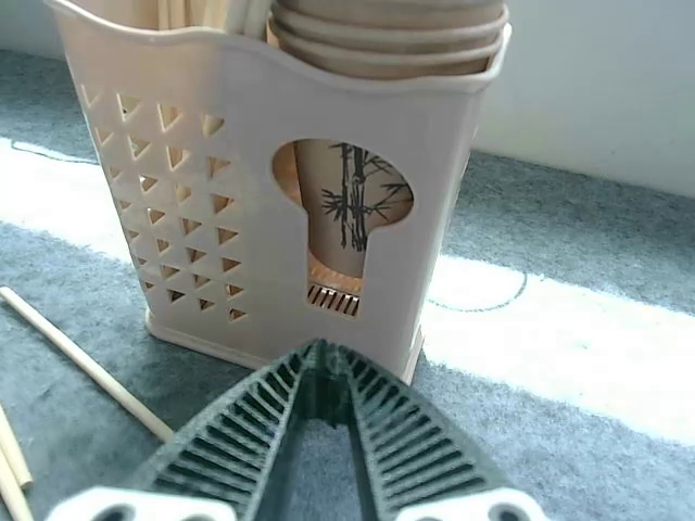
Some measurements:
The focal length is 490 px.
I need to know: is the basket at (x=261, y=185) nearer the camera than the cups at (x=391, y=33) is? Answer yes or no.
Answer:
no
